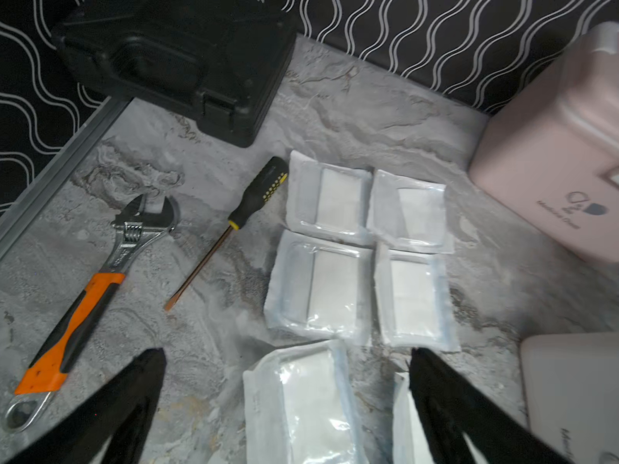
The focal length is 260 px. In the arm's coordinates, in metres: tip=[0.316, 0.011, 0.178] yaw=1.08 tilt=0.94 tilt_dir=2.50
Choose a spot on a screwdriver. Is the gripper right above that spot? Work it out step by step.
Screwdriver: pixel (270, 178)
Where the gripper would land: (255, 360)
Error right in the picture ≈ 0.007 m
Error up in the picture ≈ 0.172 m
Picture right, in the arm's axes = (cos(yaw), sin(yaw)) = (cos(1.08), sin(1.08)) = (0.471, 0.882)
Picture up, in the arm's axes = (-sin(yaw), cos(yaw)) = (-0.882, 0.471)
Move = error right × picture right + error up × picture up = 0.007 × (0.471, 0.882) + 0.172 × (-0.882, 0.471) = (-0.148, 0.087) m
New position = tip + move = (0.316, 0.011) + (-0.148, 0.087) = (0.168, 0.098) m
Distance to move = √((-0.148)² + 0.087²) = 0.172 m
Lined up (within 0.02 m)? 0.172 ≥ 0.02, so no
